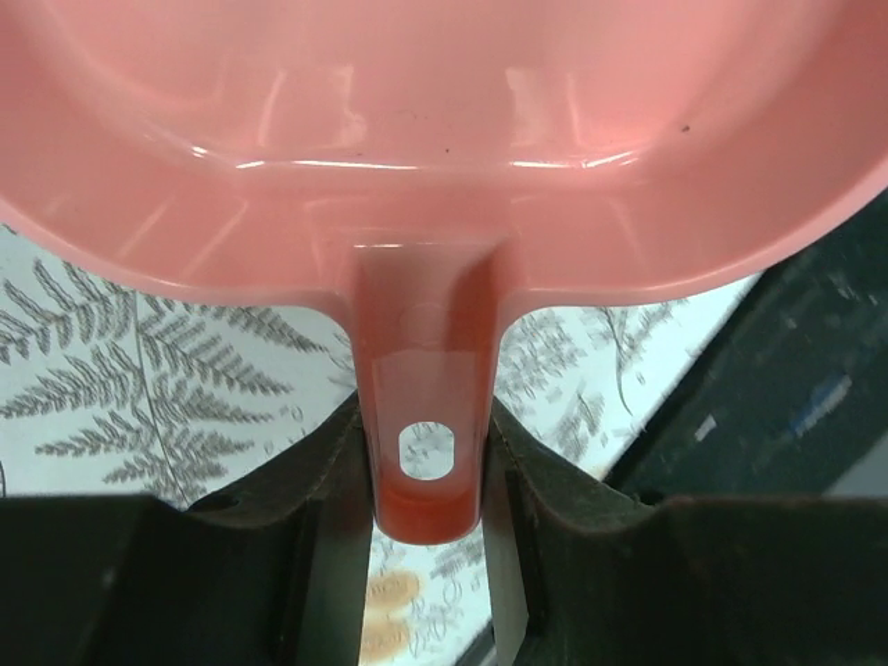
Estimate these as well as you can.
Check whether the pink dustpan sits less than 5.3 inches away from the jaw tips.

yes

